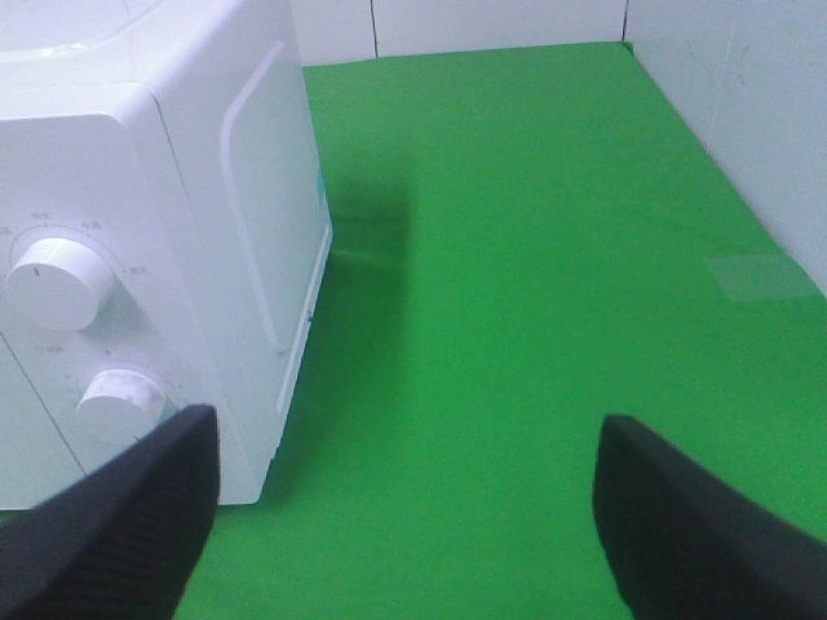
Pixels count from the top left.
Centering the tool tip on the white round timer knob near (58,284) calls for a sideways translation of 0.139 metres to the left.
The white round timer knob near (58,284) appears at a camera distance of 0.261 metres.
